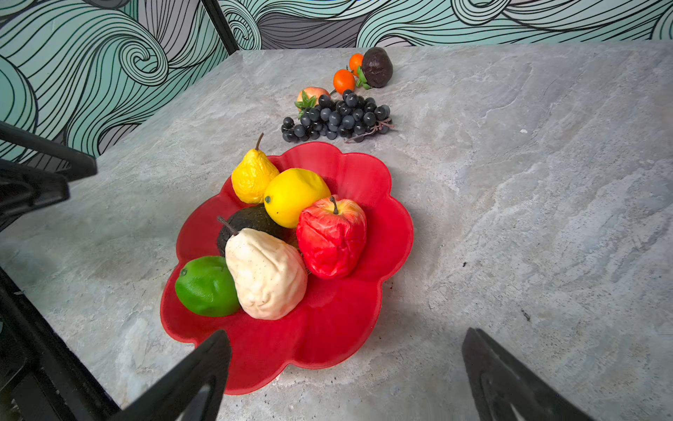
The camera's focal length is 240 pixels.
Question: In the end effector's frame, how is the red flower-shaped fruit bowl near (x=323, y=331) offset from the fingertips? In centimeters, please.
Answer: Left 1.8 centimeters, down 9.5 centimeters, forward 7.7 centimeters

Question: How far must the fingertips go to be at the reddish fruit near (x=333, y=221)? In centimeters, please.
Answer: 11.9 centimeters

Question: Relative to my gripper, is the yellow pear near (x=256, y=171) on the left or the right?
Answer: Left

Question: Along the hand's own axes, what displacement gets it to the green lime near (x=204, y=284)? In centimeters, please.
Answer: Left 12.1 centimeters, down 6.1 centimeters, forward 9.5 centimeters

